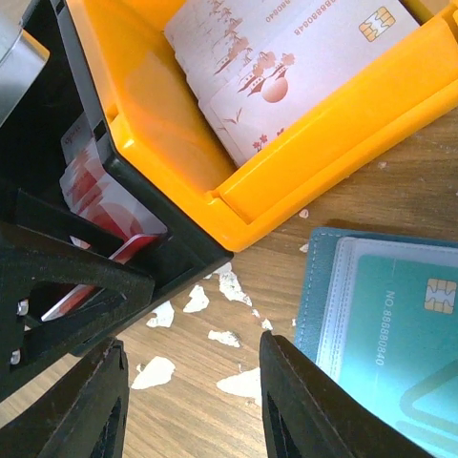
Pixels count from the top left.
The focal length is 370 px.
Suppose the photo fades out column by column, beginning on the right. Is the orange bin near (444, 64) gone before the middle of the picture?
yes

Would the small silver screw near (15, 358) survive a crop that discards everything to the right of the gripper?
yes

